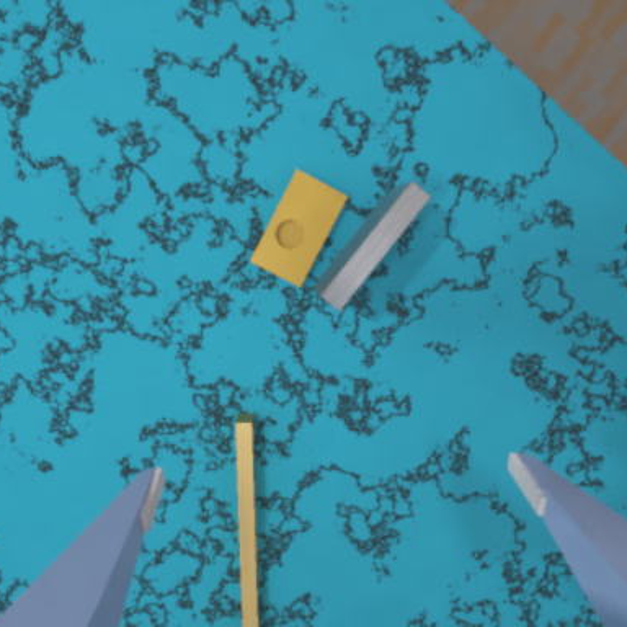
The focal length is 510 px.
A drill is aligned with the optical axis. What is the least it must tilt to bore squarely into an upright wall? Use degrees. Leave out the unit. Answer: 81
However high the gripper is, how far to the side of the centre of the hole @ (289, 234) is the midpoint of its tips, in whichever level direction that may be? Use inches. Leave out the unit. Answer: 2
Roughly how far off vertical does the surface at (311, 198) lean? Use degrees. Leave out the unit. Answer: 90
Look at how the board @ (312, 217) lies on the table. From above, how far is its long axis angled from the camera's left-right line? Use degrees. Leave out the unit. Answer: 62
